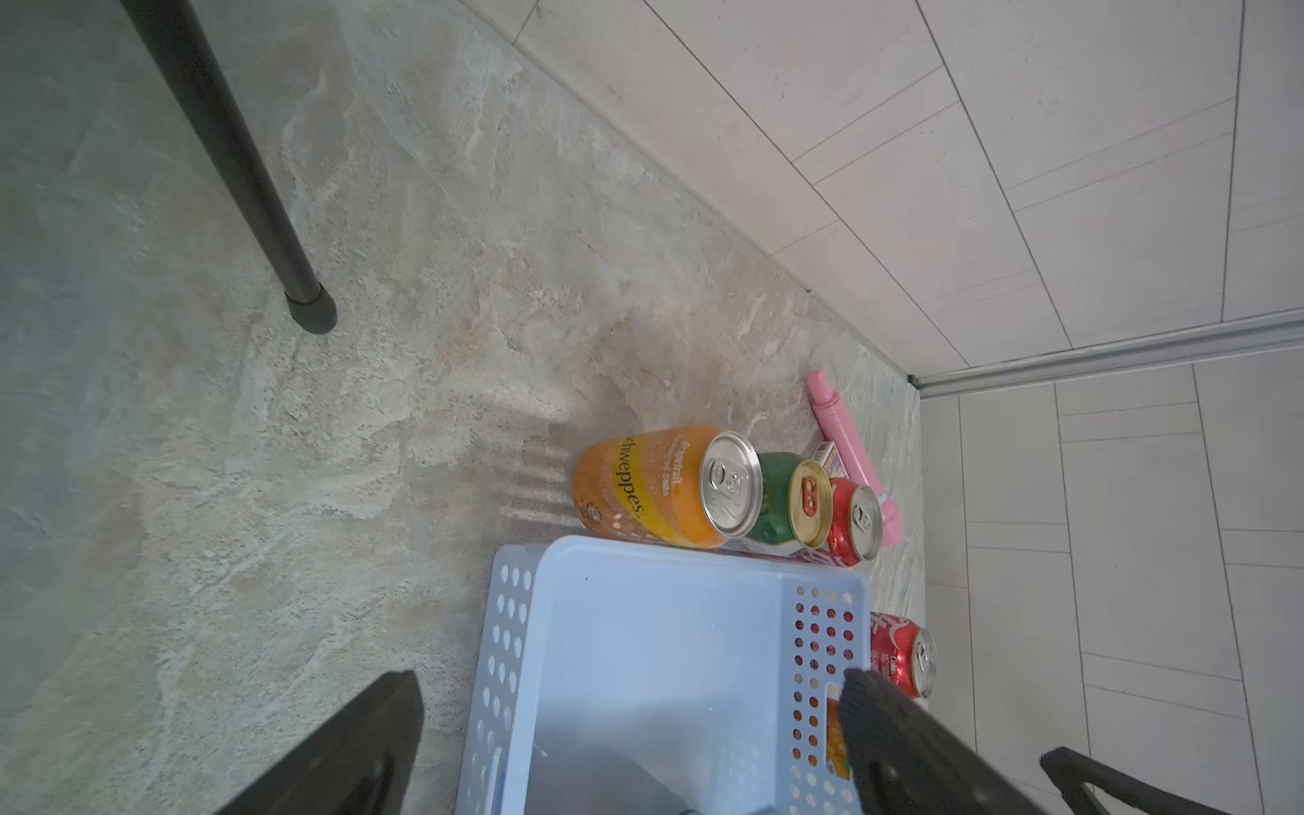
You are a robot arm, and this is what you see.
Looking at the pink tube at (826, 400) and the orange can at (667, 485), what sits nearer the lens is the orange can.
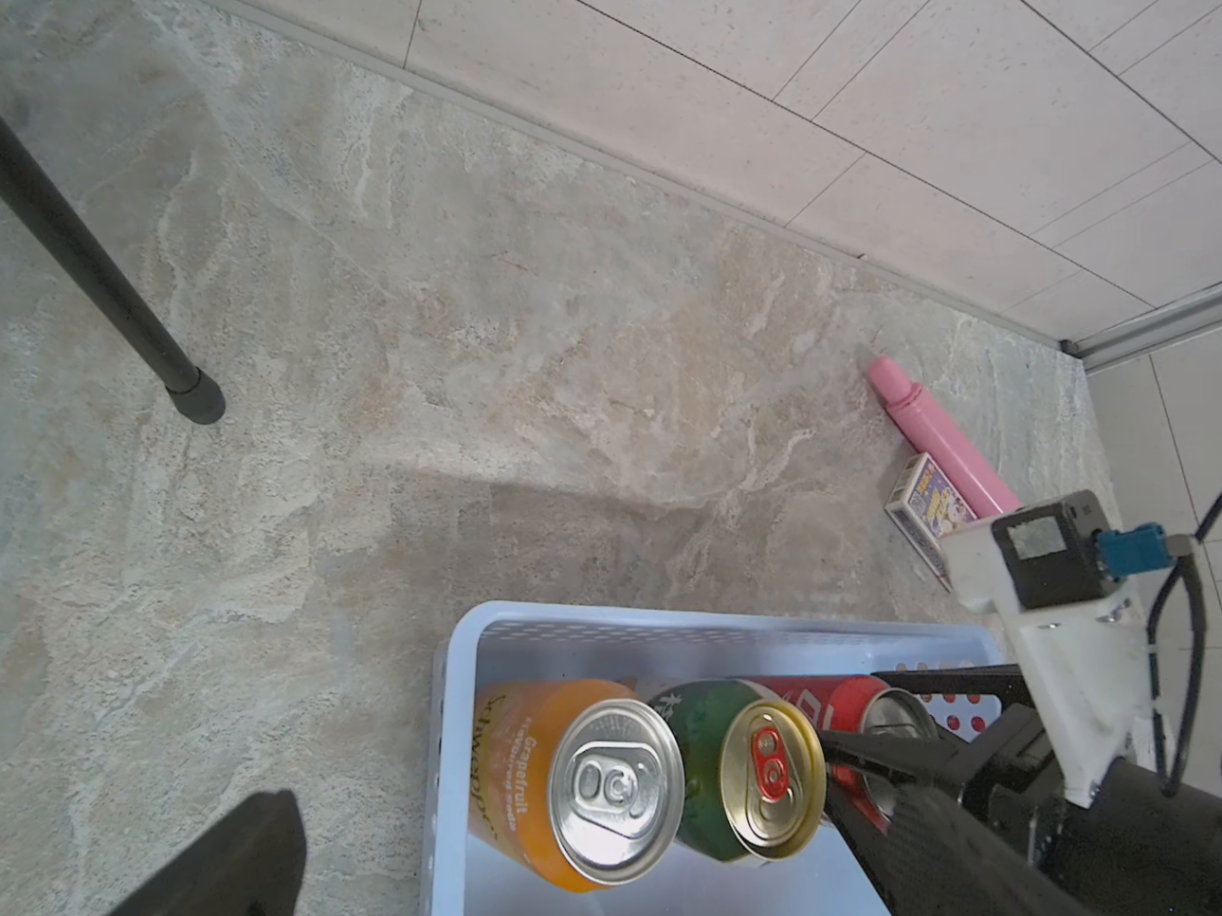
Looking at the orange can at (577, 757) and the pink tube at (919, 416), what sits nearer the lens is the orange can.
